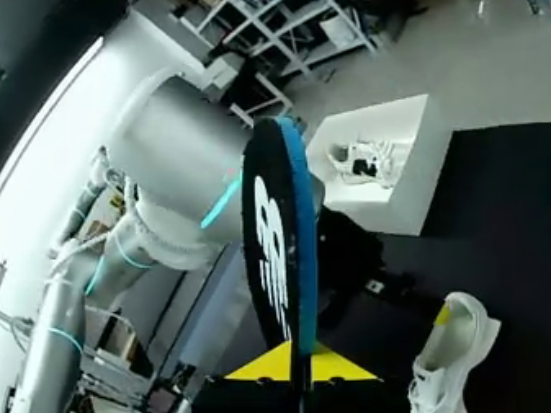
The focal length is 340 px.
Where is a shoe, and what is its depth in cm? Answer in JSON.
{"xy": [362, 162], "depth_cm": 88.8}
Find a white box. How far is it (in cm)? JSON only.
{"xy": [404, 199], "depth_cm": 67.3}
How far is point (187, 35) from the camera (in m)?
4.407
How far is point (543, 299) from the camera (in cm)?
45.7
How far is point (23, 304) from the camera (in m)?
3.429
